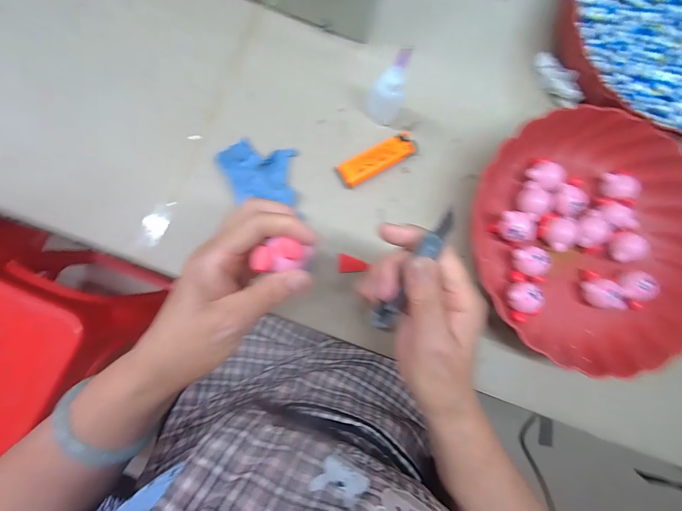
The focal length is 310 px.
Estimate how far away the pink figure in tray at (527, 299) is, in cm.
29.3
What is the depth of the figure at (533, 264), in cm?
29.6
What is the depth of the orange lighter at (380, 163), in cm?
30.5
